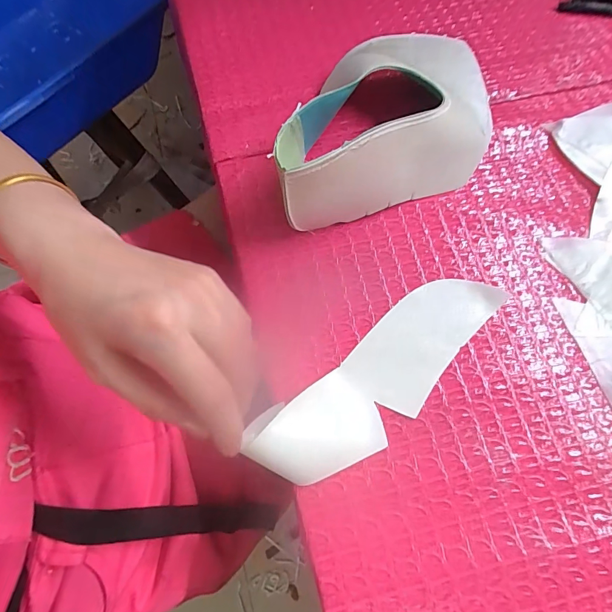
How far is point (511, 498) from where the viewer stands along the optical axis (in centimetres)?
25.0

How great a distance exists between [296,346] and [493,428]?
150 mm

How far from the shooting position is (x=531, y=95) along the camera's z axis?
0.377m

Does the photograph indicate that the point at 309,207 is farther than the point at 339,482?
Yes

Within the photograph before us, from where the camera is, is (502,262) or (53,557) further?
(502,262)

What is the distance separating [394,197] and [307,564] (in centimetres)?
91.3

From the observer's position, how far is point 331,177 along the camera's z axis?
0.270 meters

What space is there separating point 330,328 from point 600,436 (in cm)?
20.0

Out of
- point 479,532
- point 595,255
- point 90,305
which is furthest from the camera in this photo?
point 595,255

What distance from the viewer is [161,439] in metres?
0.338

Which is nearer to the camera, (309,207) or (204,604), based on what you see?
(309,207)

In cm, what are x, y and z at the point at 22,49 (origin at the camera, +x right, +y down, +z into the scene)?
(-65.6, -59.3, 88.2)

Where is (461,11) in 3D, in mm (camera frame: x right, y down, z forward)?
(172, -327, 423)

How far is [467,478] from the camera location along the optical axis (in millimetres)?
254

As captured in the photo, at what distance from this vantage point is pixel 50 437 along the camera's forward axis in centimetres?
27.1

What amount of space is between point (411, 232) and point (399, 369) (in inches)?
4.73

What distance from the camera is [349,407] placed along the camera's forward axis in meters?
0.268

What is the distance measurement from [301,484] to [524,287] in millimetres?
228

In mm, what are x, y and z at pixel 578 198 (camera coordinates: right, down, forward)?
(238, -93, 333)

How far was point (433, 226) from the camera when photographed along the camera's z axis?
328 mm

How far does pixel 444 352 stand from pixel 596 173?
22.2 centimetres

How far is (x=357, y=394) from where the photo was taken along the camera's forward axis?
0.891ft

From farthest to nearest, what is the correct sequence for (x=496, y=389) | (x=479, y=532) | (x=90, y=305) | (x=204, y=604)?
(x=204, y=604) > (x=496, y=389) > (x=479, y=532) > (x=90, y=305)
